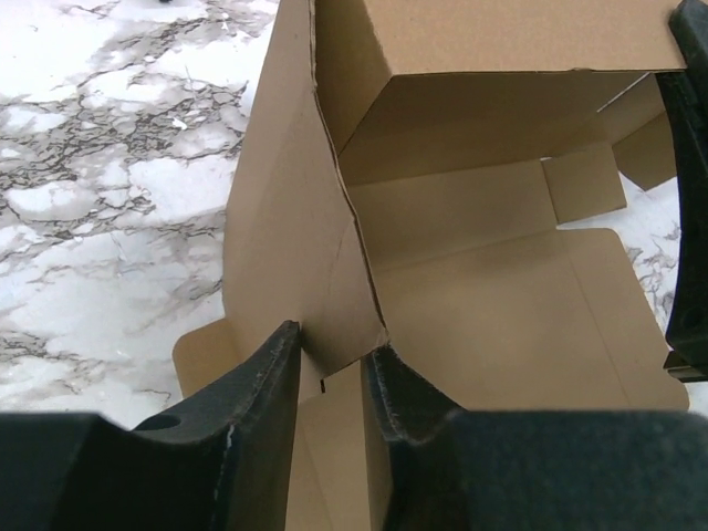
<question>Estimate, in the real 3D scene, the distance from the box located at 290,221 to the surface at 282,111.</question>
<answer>Approximately 3.5 cm</answer>
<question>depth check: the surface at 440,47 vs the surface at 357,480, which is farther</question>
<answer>The surface at 357,480</answer>
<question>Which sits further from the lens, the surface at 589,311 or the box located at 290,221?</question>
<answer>The surface at 589,311</answer>
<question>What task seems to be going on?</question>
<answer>Folding a cardboard box.</answer>
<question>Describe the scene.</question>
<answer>Black gripper fingers are pinching the edge of a brown cardboard piece with several flaps. It sits over a white surface with grey marble veining. Another black object touches the cardboard on the right side.</answer>
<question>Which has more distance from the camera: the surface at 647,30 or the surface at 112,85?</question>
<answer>The surface at 112,85</answer>
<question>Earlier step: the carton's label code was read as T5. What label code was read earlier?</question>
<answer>The label code read earlier was T5.</answer>
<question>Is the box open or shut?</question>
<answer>The box is open, with its flaps spread out.</answer>
